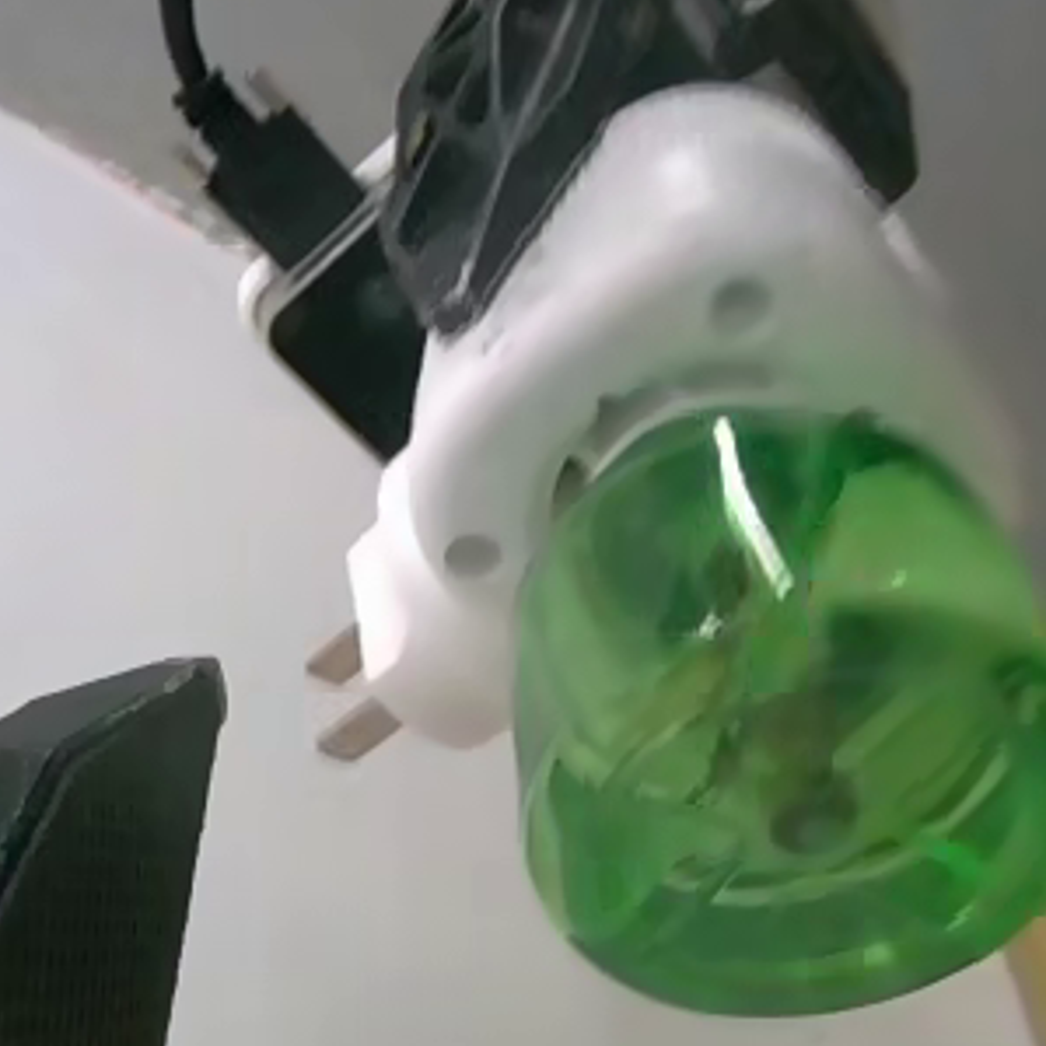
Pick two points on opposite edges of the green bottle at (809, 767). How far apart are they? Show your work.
Real size: about 5.0 cm
Endpoints: (809, 414), (809, 1012)
Apparent size = 1012 - 414 = 598 px
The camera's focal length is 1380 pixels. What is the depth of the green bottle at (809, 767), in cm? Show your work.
Distance from the camera = focal length * real size / apparent size = 1380 * 5.0 / 598 = 11.5 cm
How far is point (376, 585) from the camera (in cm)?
15.0
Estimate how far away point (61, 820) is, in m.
0.072
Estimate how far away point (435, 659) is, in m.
0.144
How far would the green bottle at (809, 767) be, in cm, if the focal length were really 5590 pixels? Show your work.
Distance from the camera = focal length * real size / apparent size = 5590 * 5.0 / 598 = 46.7 cm
